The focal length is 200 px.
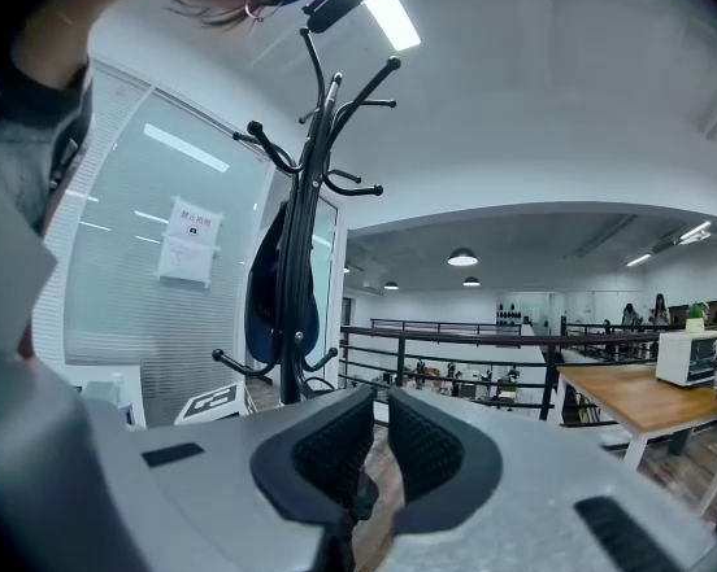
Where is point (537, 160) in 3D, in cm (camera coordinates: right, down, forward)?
(170.5, -127.4, 126.6)

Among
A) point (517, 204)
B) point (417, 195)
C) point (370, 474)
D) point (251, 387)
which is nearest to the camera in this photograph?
point (370, 474)

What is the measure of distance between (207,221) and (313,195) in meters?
1.25

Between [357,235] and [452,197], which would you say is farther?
[357,235]

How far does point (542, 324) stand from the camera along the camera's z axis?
4112mm

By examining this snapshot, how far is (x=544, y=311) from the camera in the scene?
13.537 feet

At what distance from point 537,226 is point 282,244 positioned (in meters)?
4.16

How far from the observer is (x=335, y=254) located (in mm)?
2226

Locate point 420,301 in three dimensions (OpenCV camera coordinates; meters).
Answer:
(1.644, 0.415, 5.034)

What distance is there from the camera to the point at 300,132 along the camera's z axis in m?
1.70

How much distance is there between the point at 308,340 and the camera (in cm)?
31.7

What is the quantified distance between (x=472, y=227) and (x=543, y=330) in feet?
13.28

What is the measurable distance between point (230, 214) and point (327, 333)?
4.659 feet

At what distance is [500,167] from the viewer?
4.838 feet

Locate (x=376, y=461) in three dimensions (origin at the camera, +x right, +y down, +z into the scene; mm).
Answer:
(98, 1316, 1163)

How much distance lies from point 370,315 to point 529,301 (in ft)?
15.32

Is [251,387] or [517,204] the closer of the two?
[517,204]

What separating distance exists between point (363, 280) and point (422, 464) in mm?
4579

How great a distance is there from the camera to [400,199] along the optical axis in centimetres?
205.6

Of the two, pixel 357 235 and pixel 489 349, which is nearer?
pixel 357 235

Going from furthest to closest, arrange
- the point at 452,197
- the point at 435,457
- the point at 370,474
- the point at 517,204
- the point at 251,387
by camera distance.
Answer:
the point at 251,387 > the point at 452,197 > the point at 517,204 > the point at 370,474 > the point at 435,457

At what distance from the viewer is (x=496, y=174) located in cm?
149.6

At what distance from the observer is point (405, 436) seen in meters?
0.08
